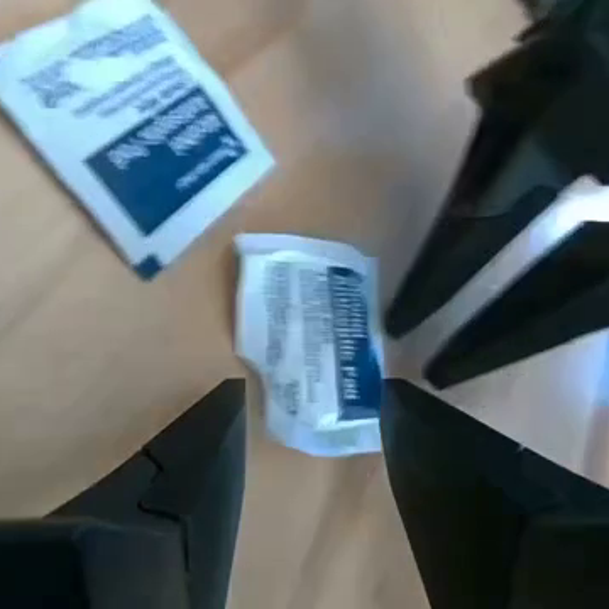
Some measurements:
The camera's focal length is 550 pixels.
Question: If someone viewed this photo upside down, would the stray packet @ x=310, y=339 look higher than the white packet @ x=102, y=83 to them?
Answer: yes

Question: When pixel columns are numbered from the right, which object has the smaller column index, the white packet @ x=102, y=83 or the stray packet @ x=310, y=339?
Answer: the stray packet

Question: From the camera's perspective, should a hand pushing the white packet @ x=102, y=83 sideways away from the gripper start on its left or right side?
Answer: right

